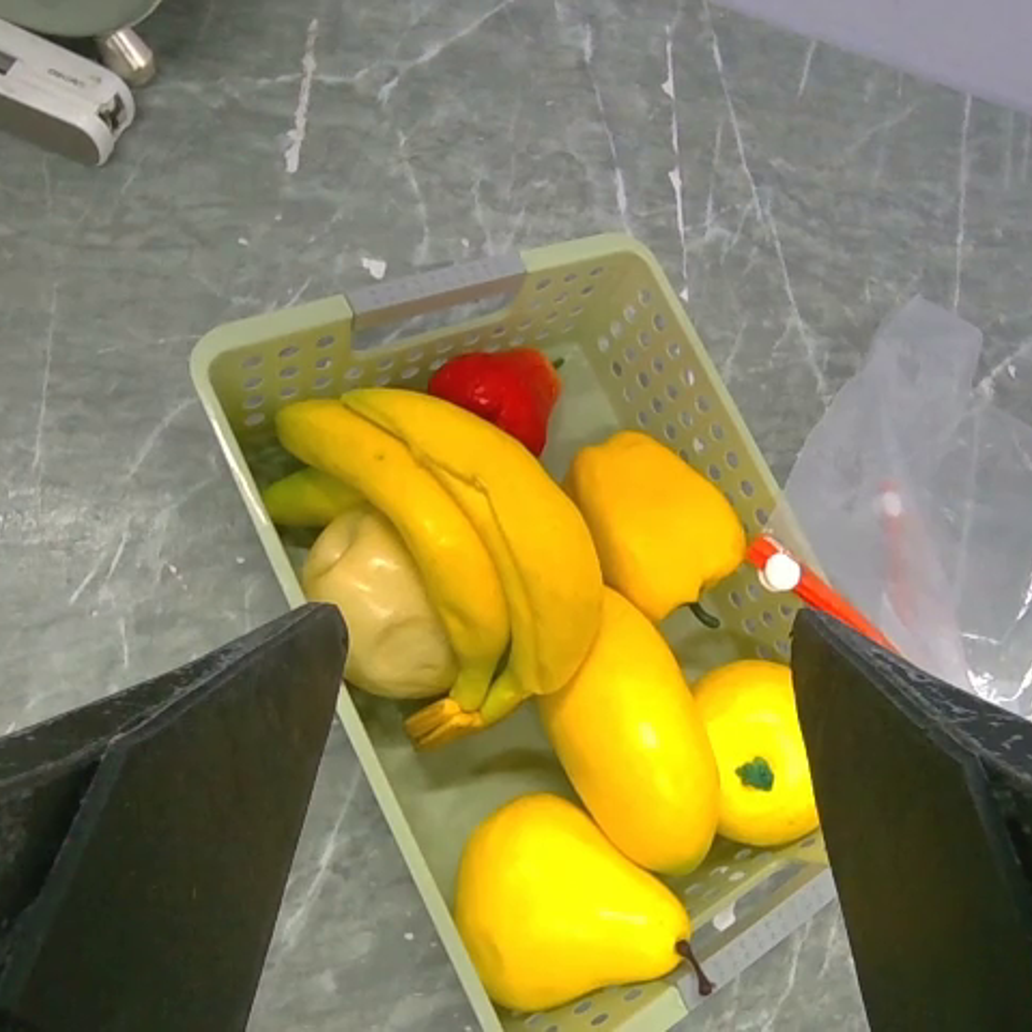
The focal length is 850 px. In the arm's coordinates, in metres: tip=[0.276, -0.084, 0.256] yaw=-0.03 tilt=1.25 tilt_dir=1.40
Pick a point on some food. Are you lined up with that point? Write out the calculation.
Food: at (626, 729)
Going straight down, the gripper lands at: (405, 738)
Gap right in the picture ≈ 0.073 m
Gap up in the picture ≈ 0.002 m
Picture right, in the arm's axes = (cos(yaw), sin(yaw)) = (cos(-0.03), sin(-0.03)) = (1.000, -0.030)
Picture up, in the arm's axes = (-sin(yaw), cos(yaw)) = (0.030, 1.000)
Move = gap right * picture right + gap up * picture up = 0.073 * (1.000, -0.030) + 0.002 * (0.030, 1.000) = (0.073, 0.000) m
New position = tip + move = (0.276, -0.084) + (0.073, 0.000) = (0.349, -0.084) m
Distance to move = sqrt(0.073^2 + 0.000^2) = 0.073 m
Lined up (within 0.02 m)? 0.073 >= 0.02, so no
